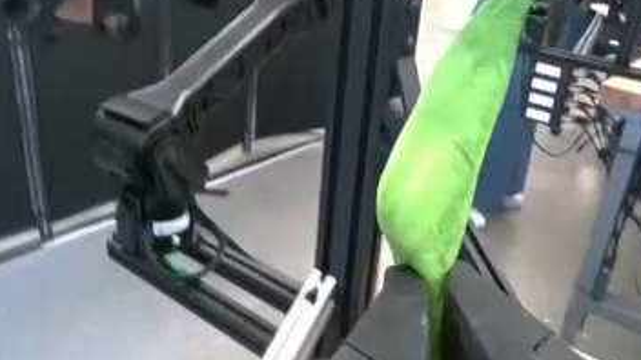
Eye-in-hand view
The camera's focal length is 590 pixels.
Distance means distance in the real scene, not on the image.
I'm wondering how far the point at (570, 311) is from the point at (450, 308). ~5.5 ft
which of the point at (632, 339) and the point at (46, 270) does the camera see from farther away the point at (46, 270)
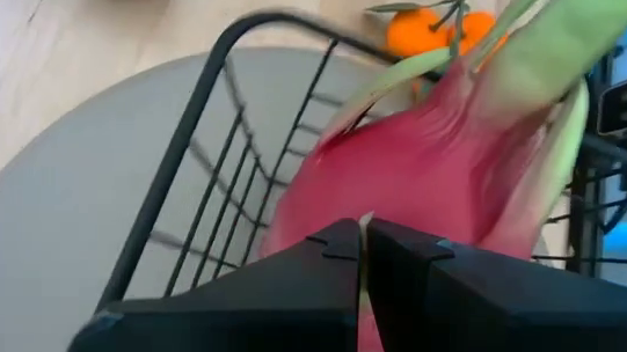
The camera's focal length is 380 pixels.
I'm wondering how far the point at (556, 55) is from the point at (278, 50). ~0.6 ft
which of the point at (43, 100) and the point at (322, 8) does the camera see from farther away the point at (322, 8)
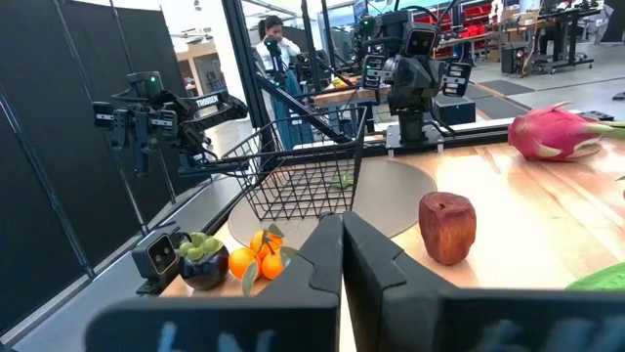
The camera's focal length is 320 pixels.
I'm wondering how far the point at (167, 63) is from the point at (580, 103). ~13.8 ft
which of the point at (37, 293) and the point at (539, 86) does the camera see from farther away the point at (539, 86)
